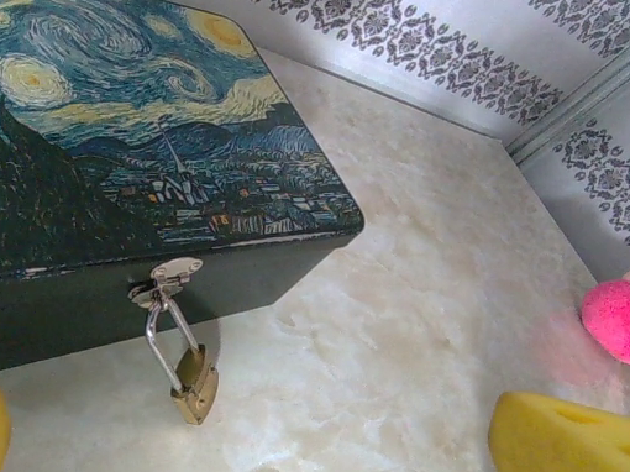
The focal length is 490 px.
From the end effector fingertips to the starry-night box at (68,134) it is 14.1 cm.
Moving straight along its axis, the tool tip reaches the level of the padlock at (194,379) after 10.4 cm.
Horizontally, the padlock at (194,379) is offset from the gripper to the left.
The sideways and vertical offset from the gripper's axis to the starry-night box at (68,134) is 7.1 cm to the left and 2.4 cm up.
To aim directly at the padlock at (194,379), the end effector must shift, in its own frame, down.
